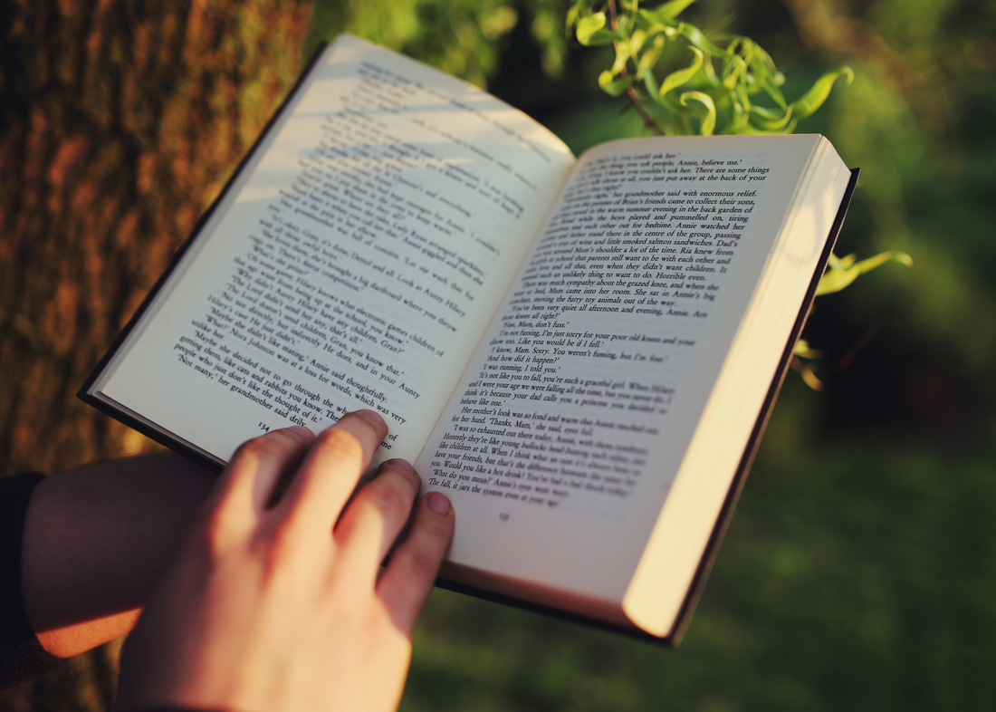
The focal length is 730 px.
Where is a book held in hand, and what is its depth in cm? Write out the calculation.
Pixel: (499, 322)
Edge pixels: (177, 263), (780, 377)
Size in the image = √((780 − 177)² + (377 − 263)²) = 614 px
Real size ≈ 25.5 cm
Depth = focal length × real size ÷ size in the image = 730 × 25.5 ÷ 614 = 30.3 cm
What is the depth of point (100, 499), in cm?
33.0
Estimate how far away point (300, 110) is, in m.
0.36
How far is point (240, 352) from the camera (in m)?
0.31
